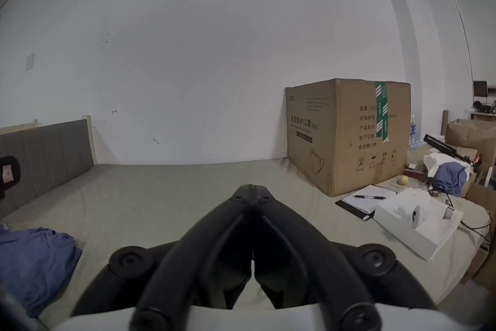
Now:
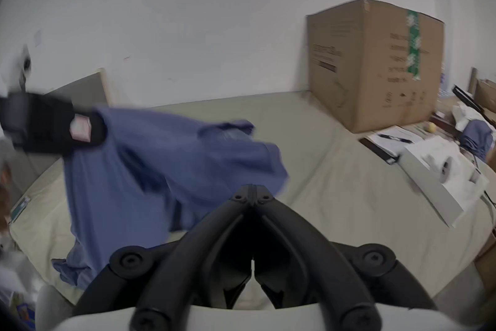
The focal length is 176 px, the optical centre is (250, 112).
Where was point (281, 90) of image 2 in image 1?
[260, 158]
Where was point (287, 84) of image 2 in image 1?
[266, 152]
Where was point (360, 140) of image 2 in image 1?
[336, 202]
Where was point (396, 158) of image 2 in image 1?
[371, 214]
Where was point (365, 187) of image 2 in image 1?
[343, 243]
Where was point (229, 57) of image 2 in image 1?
[213, 125]
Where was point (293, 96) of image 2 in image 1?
[272, 164]
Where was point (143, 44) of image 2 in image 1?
[132, 102]
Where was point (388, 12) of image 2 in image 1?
[359, 87]
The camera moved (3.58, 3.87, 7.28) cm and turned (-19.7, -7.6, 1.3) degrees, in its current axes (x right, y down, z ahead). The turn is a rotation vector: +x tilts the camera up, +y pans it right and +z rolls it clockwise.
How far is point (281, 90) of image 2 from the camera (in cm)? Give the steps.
Match in image 1: (260, 158)
Lens distortion: small
Without the rotation = (260, 158) rotated by (19.7, 7.6, -1.3) degrees = (284, 96)
Shift in y = 96 − 90 = 6 px, too small to triangulate
Depth ≈ 115.9 cm
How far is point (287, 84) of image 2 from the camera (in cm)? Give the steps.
Match in image 1: (266, 152)
Lens distortion: small
Without the rotation = (266, 152) rotated by (19.7, 7.6, -1.3) degrees = (290, 90)
Shift in y = 90 − 84 = 6 px, too small to triangulate
Depth ≈ 114.5 cm
